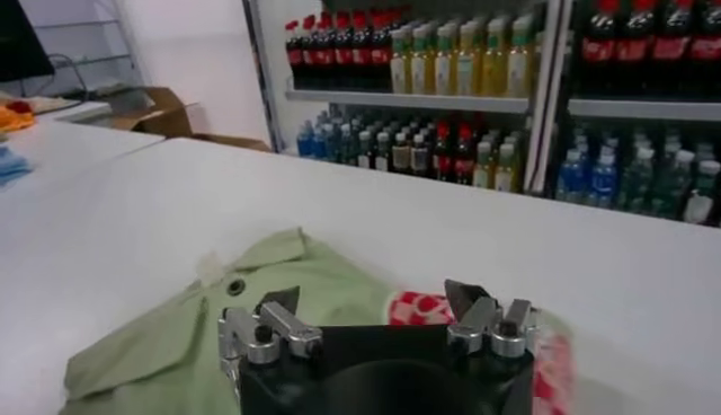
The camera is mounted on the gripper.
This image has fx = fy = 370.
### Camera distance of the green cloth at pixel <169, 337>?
298 mm

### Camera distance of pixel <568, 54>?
915 mm

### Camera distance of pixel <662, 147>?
1005 mm

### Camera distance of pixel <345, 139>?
1399 mm

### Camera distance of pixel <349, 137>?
1389 mm

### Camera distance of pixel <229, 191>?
534 mm

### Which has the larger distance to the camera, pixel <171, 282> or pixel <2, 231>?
pixel <2, 231>

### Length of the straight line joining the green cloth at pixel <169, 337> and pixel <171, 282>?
82 mm

